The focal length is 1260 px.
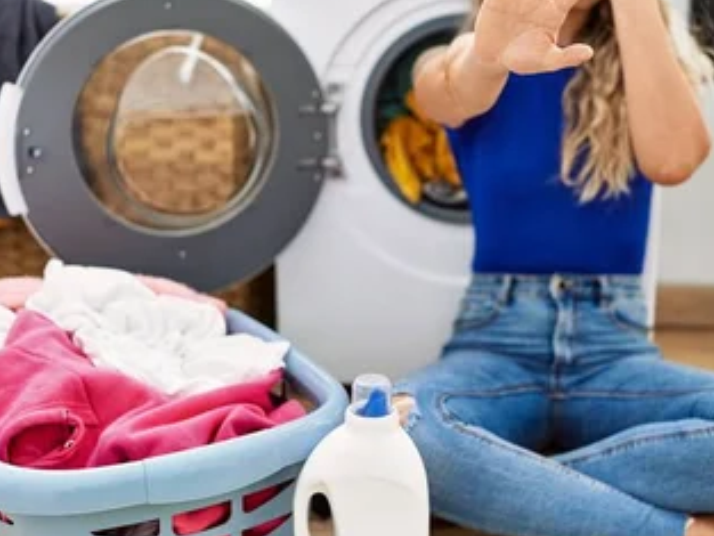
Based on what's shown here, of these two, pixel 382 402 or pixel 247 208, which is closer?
pixel 382 402

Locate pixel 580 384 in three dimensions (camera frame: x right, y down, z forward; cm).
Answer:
(29, 15, 162)

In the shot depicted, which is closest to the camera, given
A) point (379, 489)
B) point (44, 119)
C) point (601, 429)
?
point (379, 489)

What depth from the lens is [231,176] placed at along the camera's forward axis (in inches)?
79.4

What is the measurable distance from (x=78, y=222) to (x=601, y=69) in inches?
33.3

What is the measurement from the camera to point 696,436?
4.79 feet

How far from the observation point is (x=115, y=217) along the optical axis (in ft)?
6.45

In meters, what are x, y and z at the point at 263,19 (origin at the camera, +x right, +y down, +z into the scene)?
(-0.14, -0.38, 1.91)

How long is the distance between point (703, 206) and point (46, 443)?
5.00 feet

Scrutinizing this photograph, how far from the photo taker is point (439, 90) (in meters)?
1.56

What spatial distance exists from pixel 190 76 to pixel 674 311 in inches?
43.4

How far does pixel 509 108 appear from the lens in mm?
1616

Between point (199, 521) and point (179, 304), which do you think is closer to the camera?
point (199, 521)

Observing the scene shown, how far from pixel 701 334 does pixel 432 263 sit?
0.73 metres

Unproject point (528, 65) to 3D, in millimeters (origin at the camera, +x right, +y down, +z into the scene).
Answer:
(187, -222, 1362)

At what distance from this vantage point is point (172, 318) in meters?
1.69

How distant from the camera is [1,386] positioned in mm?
1405

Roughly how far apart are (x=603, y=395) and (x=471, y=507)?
246 millimetres

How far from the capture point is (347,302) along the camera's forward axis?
206cm

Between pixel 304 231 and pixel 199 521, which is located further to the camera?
pixel 304 231

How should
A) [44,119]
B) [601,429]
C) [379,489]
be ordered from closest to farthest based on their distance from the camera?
[379,489] → [601,429] → [44,119]

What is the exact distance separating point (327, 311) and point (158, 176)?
348 mm

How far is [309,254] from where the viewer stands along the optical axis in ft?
6.69
